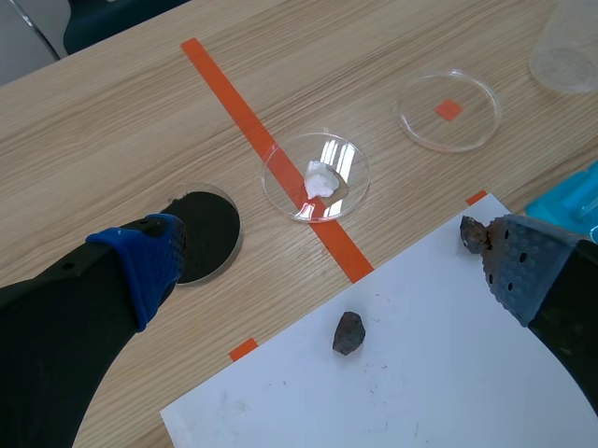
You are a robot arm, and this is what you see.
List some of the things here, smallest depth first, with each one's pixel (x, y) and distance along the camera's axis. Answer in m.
- white paper sheet: [440, 362]; 0.243 m
- blue plastic tray: [572, 205]; 0.264 m
- white cotton piece: [320, 180]; 0.292 m
- petri dish with black powder: [211, 219]; 0.298 m
- clear plastic cup: [564, 59]; 0.311 m
- clear petri dish: [284, 167]; 0.318 m
- clear petri dish: [451, 110]; 0.333 m

